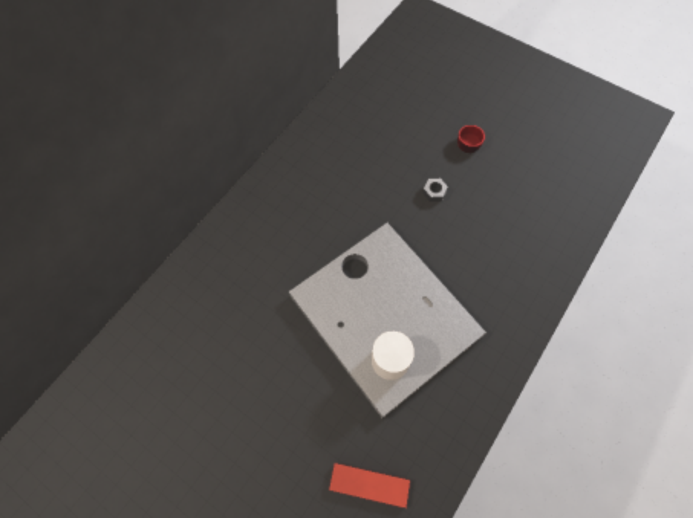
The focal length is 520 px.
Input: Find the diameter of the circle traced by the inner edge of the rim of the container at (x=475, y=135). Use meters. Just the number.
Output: 0.038
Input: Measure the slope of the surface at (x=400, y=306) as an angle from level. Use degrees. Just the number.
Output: 0
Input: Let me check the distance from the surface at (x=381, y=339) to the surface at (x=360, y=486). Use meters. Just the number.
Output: 0.180
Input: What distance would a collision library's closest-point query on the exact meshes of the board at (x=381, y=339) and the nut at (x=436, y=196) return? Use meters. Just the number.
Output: 0.082
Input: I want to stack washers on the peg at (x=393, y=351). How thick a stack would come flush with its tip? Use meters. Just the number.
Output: 0.054
